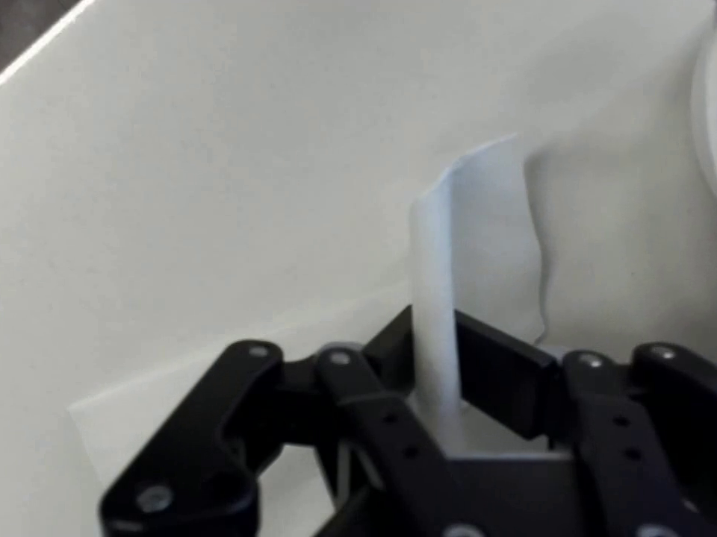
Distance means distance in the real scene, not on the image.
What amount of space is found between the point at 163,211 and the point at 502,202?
115 millimetres

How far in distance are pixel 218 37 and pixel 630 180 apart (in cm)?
14.6

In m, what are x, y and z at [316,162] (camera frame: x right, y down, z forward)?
(-0.015, -0.036, 0.186)

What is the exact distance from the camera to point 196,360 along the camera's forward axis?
194 millimetres

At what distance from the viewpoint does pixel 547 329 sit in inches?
7.78

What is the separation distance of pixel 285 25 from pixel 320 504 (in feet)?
0.560

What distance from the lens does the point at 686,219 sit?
194 mm

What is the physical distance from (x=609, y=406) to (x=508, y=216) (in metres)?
0.096

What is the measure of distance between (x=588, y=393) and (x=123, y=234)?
15.3cm

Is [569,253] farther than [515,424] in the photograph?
Yes

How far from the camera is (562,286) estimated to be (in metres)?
0.195

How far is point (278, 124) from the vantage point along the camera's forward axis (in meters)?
0.183

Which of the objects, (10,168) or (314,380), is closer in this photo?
(314,380)

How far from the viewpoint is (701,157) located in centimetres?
18.3

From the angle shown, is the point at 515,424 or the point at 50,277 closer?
the point at 515,424

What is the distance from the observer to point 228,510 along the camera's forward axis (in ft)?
0.267

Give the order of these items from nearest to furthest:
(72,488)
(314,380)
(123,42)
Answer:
1. (314,380)
2. (123,42)
3. (72,488)

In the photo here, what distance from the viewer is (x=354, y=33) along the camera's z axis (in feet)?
0.591

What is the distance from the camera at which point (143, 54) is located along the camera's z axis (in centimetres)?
17.9

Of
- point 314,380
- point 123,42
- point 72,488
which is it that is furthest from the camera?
point 72,488

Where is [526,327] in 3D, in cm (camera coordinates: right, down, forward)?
(5.8, 2.1, 19.5)

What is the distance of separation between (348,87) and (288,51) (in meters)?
0.023

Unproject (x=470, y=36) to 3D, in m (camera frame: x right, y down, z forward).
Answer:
(0.036, -0.076, 0.182)
